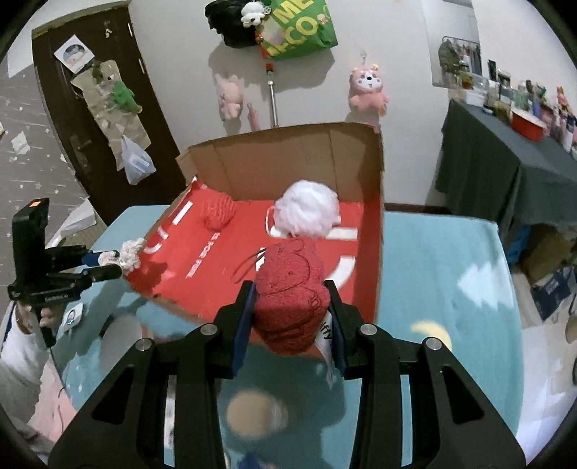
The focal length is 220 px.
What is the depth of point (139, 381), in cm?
4.4
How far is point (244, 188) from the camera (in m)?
0.417
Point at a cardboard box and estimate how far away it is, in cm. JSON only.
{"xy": [255, 166], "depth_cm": 37.4}
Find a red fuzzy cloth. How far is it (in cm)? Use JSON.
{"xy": [293, 300], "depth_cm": 9.6}
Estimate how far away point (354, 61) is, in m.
0.790
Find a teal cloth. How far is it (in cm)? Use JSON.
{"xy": [429, 253], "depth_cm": 25.7}
